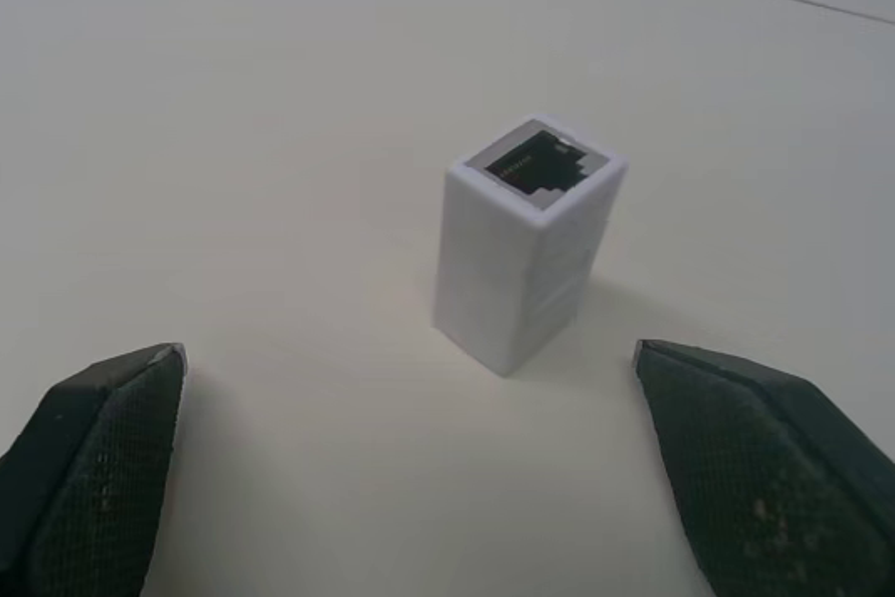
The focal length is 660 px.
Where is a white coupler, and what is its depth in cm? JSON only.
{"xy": [529, 241], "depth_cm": 8.7}
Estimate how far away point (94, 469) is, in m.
0.07
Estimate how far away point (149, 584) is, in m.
0.09
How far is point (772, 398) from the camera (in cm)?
6.9
